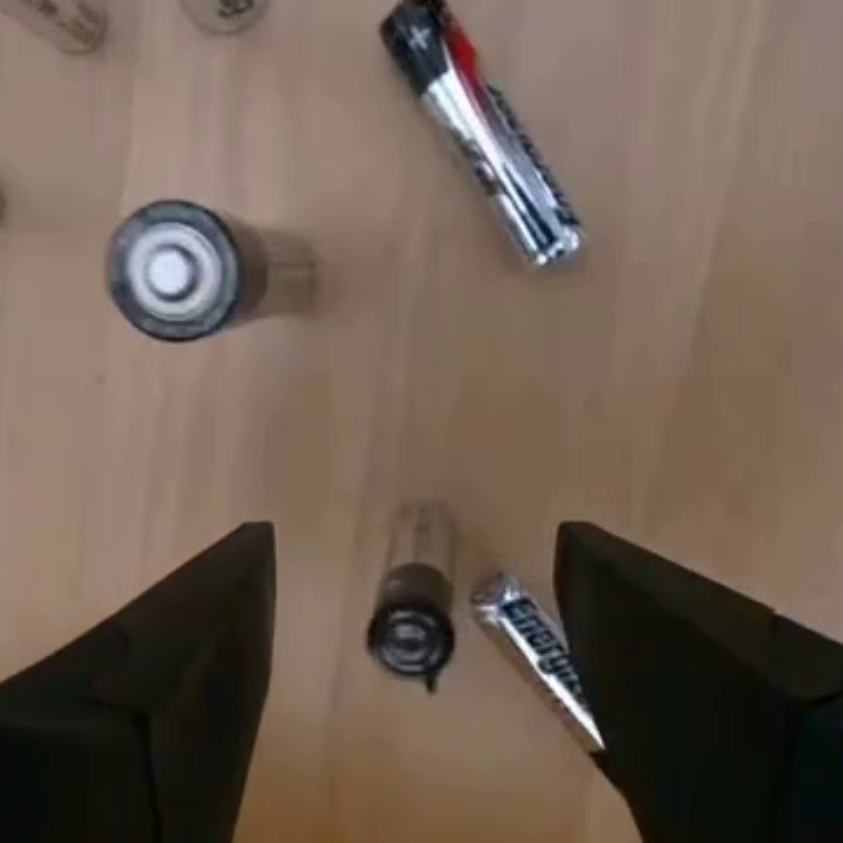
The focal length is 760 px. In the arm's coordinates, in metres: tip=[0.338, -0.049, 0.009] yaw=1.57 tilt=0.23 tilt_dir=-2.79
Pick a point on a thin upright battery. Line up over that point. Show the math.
Thin upright battery: pixel (413, 614)
Spot straight below the gripper: (429, 561)
Error right in the picture: about -0.002 m
Error up in the picture: about 0.001 m
Picture right, in the arm's axes = (cos(yaw), sin(yaw)) = (cos(1.57), sin(1.57)) = (0.001, 1.000)
Picture up, in the arm's axes = (-sin(yaw), cos(yaw)) = (-1.000, 0.001)
Move = error right * picture right + error up * picture up = -0.002 * (0.001, 1.000) + 0.001 * (-1.000, 0.001) = (-0.001, -0.002) m
New position = tip + move = (0.338, -0.049) + (-0.001, -0.002) = (0.337, -0.051) m
Distance to move = sqrt((-0.001)^2 + (-0.002)^2) = 0.002 m
Lined up already (within 0.02 m)? 0.002 < 0.02, so yes
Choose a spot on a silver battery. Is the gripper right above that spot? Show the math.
Silver battery: pixel (537, 647)
Spot straight below the gripper: (429, 561)
Error right in the picture: about 0.017 m
Error up in the picture: about -0.018 m
Picture right, in the arm's axes = (cos(yaw), sin(yaw)) = (cos(1.57), sin(1.57)) = (0.001, 1.000)
Picture up, in the arm's axes = (-sin(yaw), cos(yaw)) = (-1.000, 0.001)
Move = error right * picture right + error up * picture up = 0.017 * (0.001, 1.000) + (-0.018) * (-1.000, 0.001) = (0.018, 0.017) m
New position = tip + move = (0.338, -0.049) + (0.018, 0.017) = (0.356, -0.032) m
Distance to move = sqrt(0.018^2 + 0.017^2) = 0.025 m
Lined up (within 0.02 m)? 0.025 >= 0.02, so no
